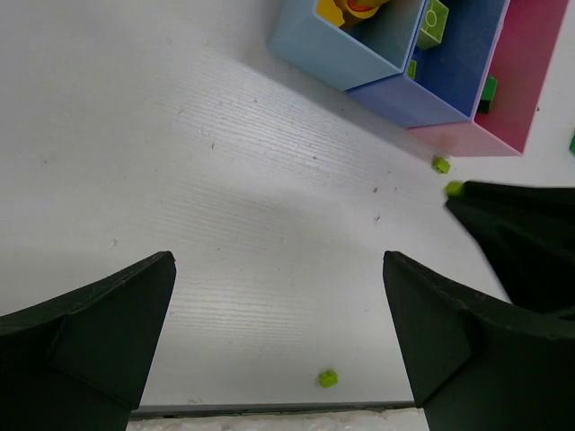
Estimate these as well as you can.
An arm moving in from the image's right side grabs the first object it reaches horizontally. Which is it, the small lime brick at pixel (328,379) or the tiny lime green brick at pixel (429,38)? Answer in JSON.
Answer:
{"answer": "the tiny lime green brick"}
To keep a tool well away from the tiny lime green brick at pixel (429,38), on which side of the small lime brick at pixel (328,379) should it wait, right or left in the image? Answer in JSON.
Answer:
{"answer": "left"}
